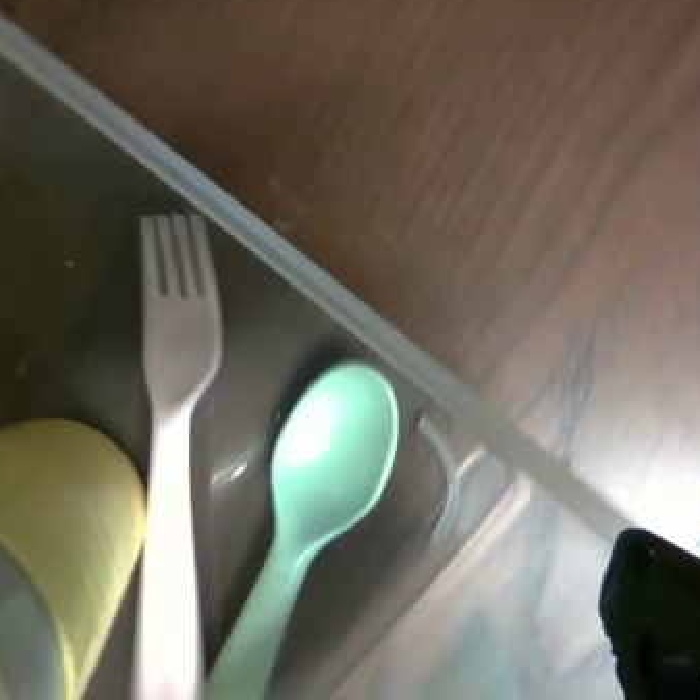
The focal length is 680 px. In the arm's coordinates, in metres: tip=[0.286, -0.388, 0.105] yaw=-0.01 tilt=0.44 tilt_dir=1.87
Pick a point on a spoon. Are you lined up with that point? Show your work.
Spoon: at (335, 449)
Where the gripper would land: (316, 428)
Gap right in the image ≈ 0.005 m
Gap up in the image ≈ -0.006 m
Image right, in the arm's axes = (cos(yaw), sin(yaw)) = (cos(-0.01), sin(-0.01)) = (1.000, -0.010)
Image up, in the arm's axes = (-sin(yaw), cos(yaw)) = (0.010, 1.000)
Move = gap right × image right + gap up × image up = 0.005 × (1.000, -0.010) + (-0.006) × (0.010, 1.000) = (0.005, -0.006) m
Target = tip + move = (0.286, -0.388) + (0.005, -0.006) = (0.291, -0.394) m
Length of the move = √(0.005² + (-0.006)²) = 0.008 m
Lined up (within 0.02 m)? 0.008 < 0.02, so yes
